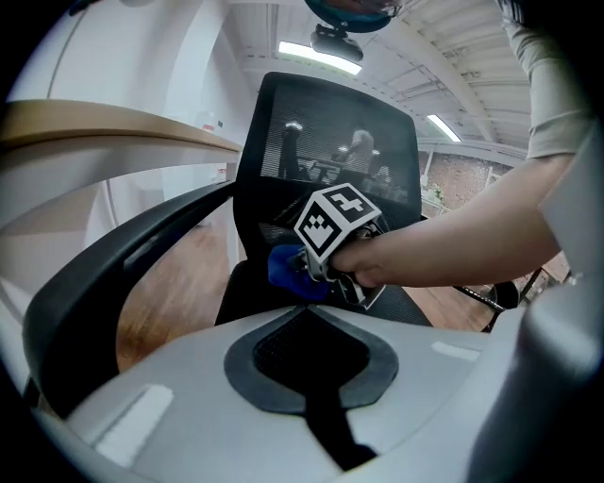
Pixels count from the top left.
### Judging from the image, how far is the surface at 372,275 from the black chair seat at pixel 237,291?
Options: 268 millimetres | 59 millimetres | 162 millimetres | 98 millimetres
268 millimetres

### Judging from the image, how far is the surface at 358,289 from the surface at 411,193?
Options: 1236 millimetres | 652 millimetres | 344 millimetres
344 millimetres

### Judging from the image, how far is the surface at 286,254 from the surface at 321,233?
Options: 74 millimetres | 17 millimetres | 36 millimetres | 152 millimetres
152 millimetres

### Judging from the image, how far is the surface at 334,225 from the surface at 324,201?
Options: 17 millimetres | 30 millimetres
30 millimetres

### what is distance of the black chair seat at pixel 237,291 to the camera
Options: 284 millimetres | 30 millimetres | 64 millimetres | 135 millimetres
284 millimetres

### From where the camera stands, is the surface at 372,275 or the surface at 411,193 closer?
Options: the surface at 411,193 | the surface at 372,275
the surface at 372,275

